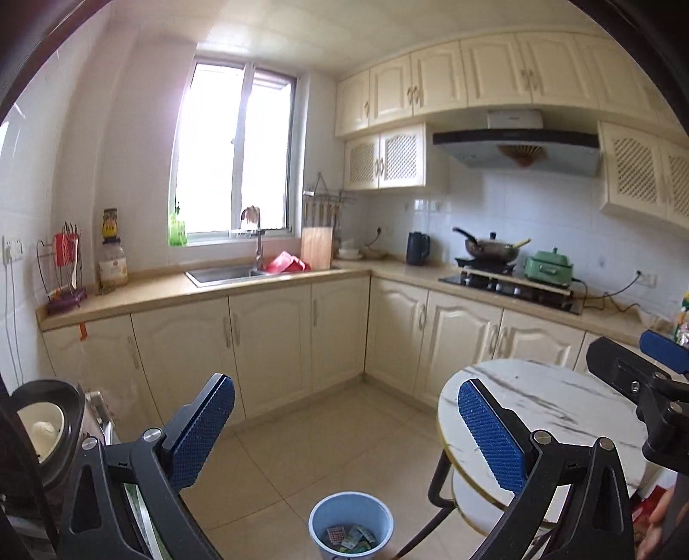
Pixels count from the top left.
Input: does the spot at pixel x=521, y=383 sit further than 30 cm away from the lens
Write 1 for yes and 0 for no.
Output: 1
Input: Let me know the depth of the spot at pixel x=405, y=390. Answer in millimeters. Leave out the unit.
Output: 1642
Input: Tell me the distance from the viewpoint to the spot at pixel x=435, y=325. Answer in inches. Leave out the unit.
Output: 55.3
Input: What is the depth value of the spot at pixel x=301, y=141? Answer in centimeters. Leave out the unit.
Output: 182.7
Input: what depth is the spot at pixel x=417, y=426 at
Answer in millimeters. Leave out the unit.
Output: 1399
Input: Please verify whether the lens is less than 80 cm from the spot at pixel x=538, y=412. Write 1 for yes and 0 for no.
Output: 1
